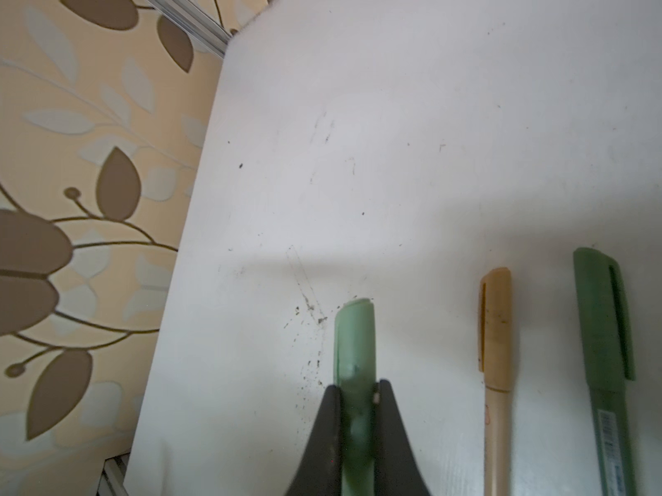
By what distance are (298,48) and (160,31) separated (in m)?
0.322

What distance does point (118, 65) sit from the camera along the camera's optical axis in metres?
0.473

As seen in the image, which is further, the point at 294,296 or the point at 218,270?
the point at 218,270

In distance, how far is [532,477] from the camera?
0.418ft

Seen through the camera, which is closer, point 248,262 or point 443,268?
point 443,268

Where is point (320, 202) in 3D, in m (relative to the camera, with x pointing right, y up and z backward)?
(-0.008, 0.041, -0.268)

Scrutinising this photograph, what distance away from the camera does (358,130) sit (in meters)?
0.254

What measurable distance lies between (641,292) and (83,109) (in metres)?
0.642

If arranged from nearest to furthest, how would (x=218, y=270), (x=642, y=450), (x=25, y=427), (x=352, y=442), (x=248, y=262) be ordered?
(x=352, y=442), (x=642, y=450), (x=248, y=262), (x=218, y=270), (x=25, y=427)

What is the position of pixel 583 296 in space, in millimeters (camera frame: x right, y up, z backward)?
(119, -21, -121)

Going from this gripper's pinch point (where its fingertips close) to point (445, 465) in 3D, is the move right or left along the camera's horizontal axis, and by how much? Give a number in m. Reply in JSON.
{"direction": "right", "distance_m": 0.056}

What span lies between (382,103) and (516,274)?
17.3cm

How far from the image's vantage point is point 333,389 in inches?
3.57

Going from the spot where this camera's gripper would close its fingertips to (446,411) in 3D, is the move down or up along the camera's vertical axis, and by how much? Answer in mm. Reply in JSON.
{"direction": "down", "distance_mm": 39}

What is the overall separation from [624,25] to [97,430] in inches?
28.28

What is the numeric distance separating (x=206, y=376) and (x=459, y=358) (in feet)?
0.952

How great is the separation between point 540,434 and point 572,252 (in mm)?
85

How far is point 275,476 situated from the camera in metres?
0.235

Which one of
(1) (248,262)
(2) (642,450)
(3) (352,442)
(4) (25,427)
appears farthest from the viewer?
(4) (25,427)

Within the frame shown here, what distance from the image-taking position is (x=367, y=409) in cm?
8.6

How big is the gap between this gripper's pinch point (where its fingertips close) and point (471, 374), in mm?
94

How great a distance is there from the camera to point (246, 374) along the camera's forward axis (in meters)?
0.287

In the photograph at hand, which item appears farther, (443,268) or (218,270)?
(218,270)

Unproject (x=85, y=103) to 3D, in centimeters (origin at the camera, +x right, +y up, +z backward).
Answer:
(-36.7, 20.4, -44.6)

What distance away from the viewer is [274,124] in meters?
0.358

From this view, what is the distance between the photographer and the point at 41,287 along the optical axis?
0.417 meters

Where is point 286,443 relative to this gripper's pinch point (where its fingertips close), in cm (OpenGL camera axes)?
(-4.4, -10.0, -13.8)
